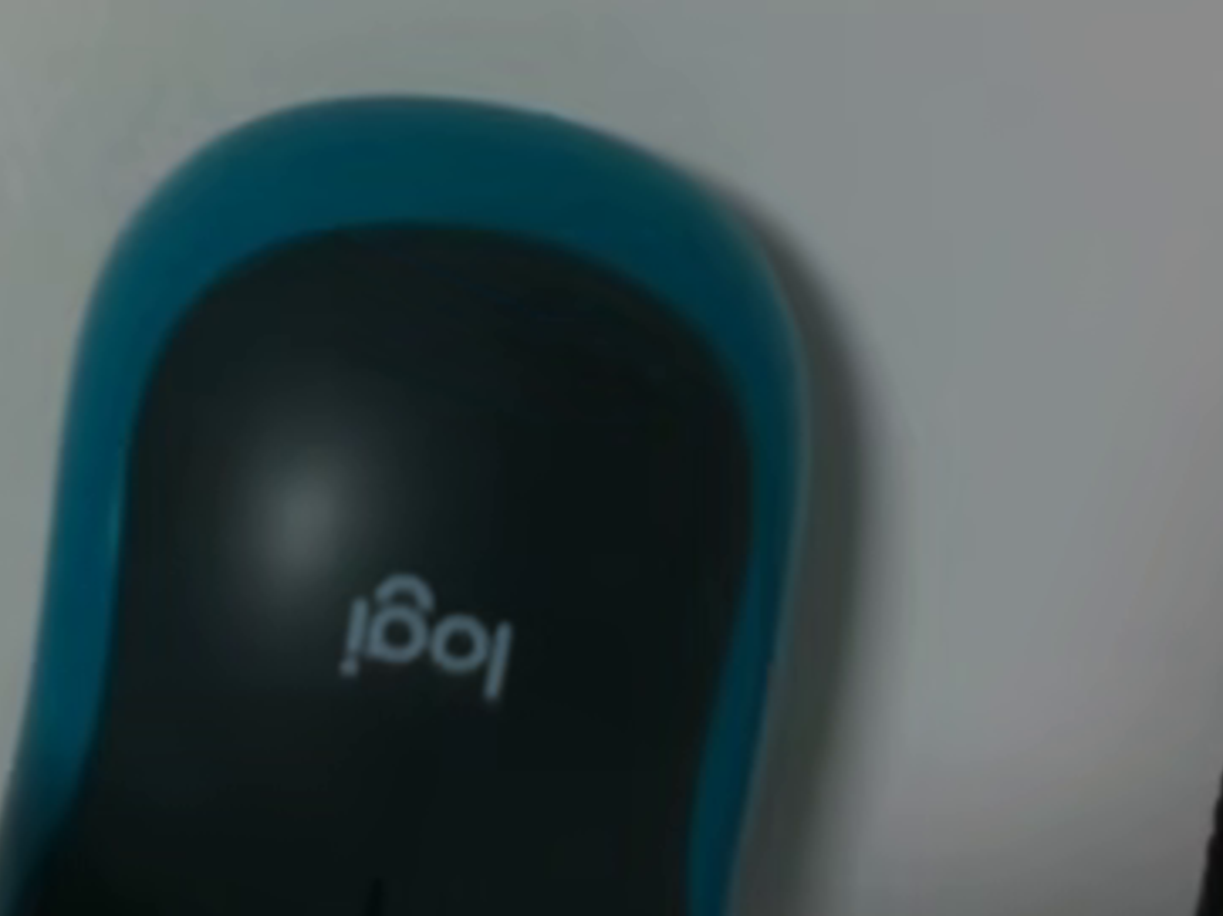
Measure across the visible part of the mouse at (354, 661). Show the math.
Real size ≈ 5.1 cm
Edge pixels: (42, 606), (761, 734)
Size in the image = √((761 − 42)² + (734 − 606)²) = 730 px
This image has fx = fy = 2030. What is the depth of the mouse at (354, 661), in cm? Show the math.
Depth = focal length × real size ÷ size in the image = 2030 × 5.1 ÷ 730 = 14.2 cm
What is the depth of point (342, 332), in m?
0.133
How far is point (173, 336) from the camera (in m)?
0.137
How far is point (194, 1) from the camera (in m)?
0.159
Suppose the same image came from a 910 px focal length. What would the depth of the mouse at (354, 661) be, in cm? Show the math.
Depth = focal length × real size ÷ size in the image = 910 × 5.1 ÷ 730 = 6.4 cm
